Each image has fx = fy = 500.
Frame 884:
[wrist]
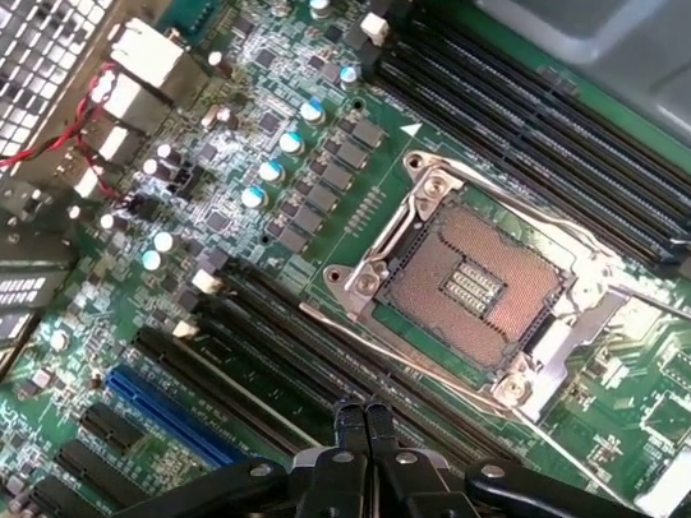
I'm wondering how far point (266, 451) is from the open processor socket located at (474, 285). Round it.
The segment joining the open processor socket located at (474, 285) and point (266, 451) has a length of 11 cm.

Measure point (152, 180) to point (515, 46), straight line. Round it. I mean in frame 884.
A straight line from point (152, 180) to point (515, 46) would be 16 cm long.

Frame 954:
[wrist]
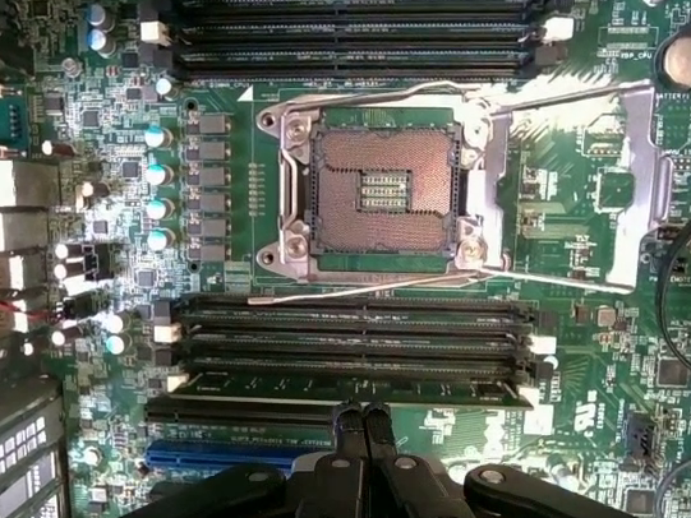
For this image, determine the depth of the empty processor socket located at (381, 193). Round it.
The depth at the empty processor socket located at (381, 193) is 20 cm.

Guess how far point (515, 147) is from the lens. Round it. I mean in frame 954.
The estimated depth of point (515, 147) from the camera is 20 cm.

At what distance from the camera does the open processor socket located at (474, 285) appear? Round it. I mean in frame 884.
Looking through the camera, the open processor socket located at (474, 285) is about 20 cm away.

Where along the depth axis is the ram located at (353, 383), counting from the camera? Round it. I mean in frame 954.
From where the picture was taken, the ram located at (353, 383) is about 21 cm away.

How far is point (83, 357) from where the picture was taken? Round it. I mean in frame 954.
Measured from the camera, point (83, 357) is 22 cm away.

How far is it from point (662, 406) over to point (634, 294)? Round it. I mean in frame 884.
Taking depth into account, point (662, 406) and point (634, 294) are 5 cm apart.

